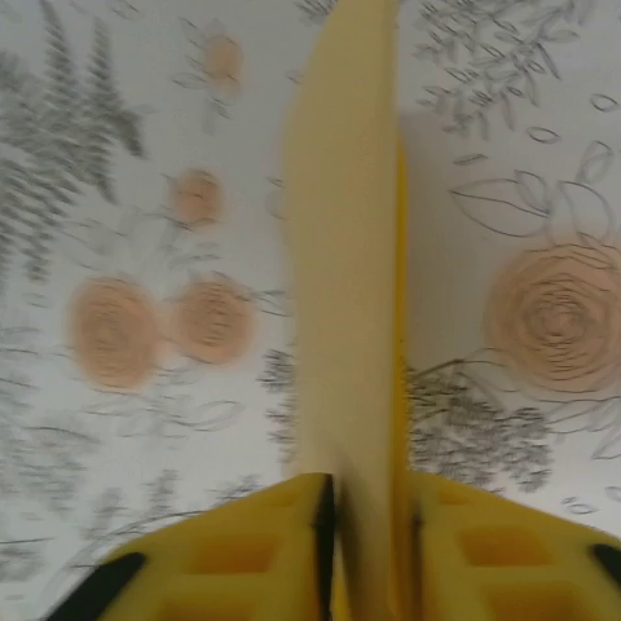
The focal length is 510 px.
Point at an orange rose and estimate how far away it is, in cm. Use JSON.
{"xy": [113, 326], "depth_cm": 17.6}
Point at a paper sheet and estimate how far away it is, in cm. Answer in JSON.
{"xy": [584, 136], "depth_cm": 12.5}
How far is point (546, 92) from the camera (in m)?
0.127
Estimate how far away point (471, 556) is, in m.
0.070
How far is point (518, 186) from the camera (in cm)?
13.1
